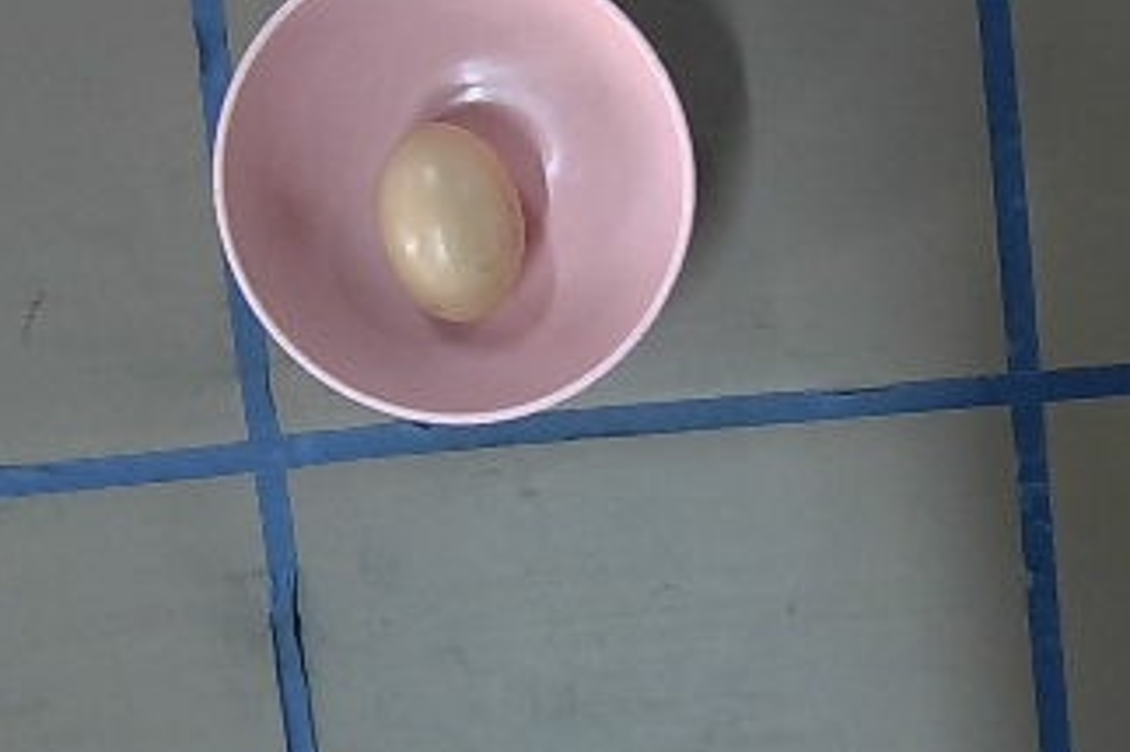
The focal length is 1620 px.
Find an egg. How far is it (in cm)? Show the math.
Pixel: (453, 222)
Endpoints: (453, 127), (453, 323)
Span in the image = 323 - 127 = 196 px
Actual span ≈ 5.8 cm
Distance from the camera = focal length * actual span / span in the image = 1620 * 5.8 / 196 = 47.9 cm
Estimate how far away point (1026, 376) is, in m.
0.503
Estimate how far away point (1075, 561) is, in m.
0.508
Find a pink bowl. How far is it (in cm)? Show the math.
Pixel: (610, 75)
Endpoints: (215, 181), (694, 181)
Span in the image = 694 - 215 = 479 px
Actual span ≈ 13.6 cm
Distance from the camera = focal length * actual span / span in the image = 1620 * 13.6 / 479 = 46.0 cm
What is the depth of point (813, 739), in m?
0.517
